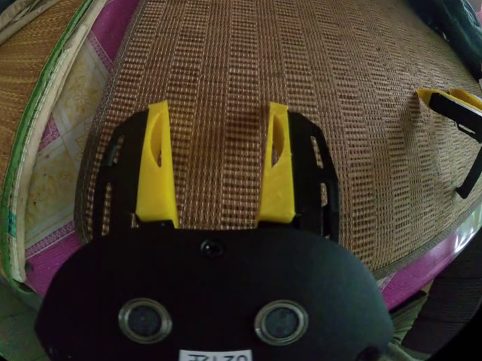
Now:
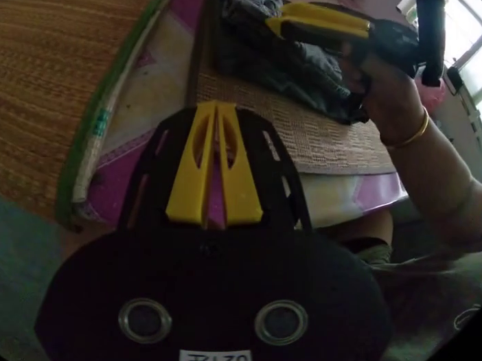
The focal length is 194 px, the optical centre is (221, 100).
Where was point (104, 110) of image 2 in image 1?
[12, 214]
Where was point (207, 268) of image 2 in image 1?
on the gripper
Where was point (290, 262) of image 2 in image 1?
on the gripper
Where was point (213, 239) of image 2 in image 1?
on the gripper
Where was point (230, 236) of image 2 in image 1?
on the gripper
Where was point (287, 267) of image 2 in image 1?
on the gripper
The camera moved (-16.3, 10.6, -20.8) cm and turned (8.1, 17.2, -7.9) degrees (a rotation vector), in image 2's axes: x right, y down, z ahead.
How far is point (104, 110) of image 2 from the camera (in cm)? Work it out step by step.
Same point in image 1: (12, 214)
Lens distortion: too large to triangulate
Depth ~ 23.0 cm
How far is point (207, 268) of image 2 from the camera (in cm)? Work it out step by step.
Same point in image 1: it moves with the camera, so can't triangulate
Depth ~ 4.2 cm
